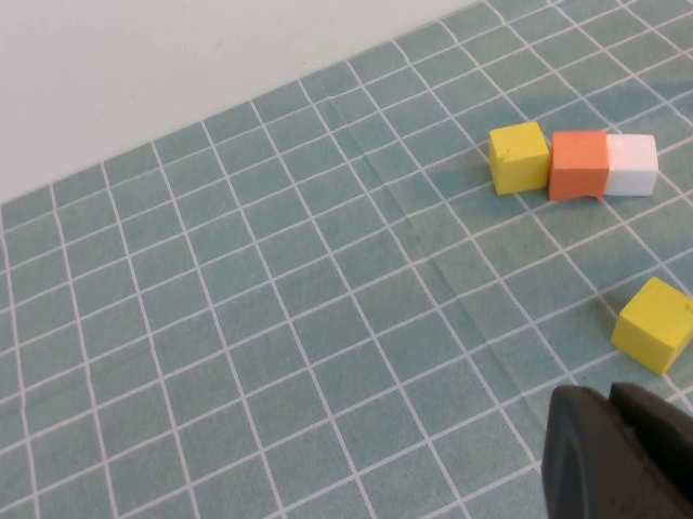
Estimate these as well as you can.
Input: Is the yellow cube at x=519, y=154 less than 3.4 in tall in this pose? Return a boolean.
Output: true
